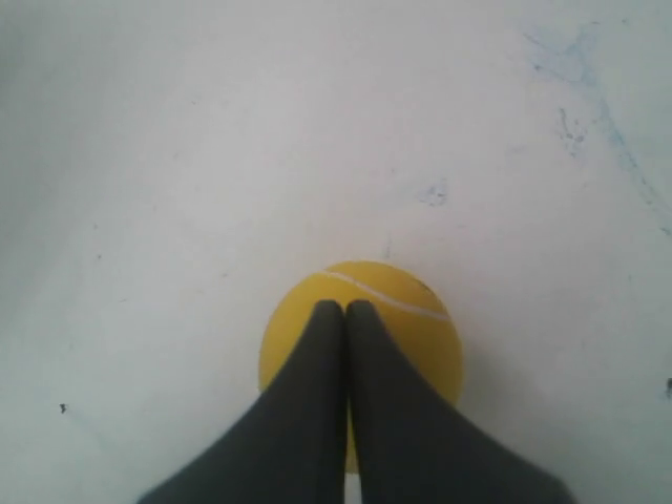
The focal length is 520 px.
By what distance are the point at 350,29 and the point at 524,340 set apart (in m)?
0.12

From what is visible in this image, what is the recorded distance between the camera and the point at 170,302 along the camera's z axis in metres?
0.20

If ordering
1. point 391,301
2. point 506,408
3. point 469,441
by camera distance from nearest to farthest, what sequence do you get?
1. point 469,441
2. point 391,301
3. point 506,408

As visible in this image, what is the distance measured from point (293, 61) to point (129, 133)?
71 millimetres

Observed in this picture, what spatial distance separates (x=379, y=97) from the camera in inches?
7.44

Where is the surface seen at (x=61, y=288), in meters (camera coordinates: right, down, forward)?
(-0.108, 0.018, 0.208)

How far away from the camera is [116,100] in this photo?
0.21 meters

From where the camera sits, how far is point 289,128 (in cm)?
19.4

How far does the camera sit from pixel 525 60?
181 millimetres

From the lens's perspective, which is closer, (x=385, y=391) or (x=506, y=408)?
(x=385, y=391)

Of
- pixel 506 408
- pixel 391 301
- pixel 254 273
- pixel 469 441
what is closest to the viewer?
pixel 469 441

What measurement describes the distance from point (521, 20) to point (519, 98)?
0.03 m

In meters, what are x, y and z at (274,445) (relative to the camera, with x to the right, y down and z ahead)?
(-0.008, 0.027, 0.070)

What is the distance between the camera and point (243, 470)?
64mm

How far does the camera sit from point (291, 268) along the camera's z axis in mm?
187

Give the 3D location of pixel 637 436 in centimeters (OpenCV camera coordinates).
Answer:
(8.8, 5.8, 16.0)

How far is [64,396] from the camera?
202 mm

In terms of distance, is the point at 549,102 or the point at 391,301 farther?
the point at 549,102

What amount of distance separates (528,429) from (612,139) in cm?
9.6

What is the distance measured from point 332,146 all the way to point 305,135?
0.01 metres

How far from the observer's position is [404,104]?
0.19 meters

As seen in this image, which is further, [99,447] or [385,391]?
[99,447]
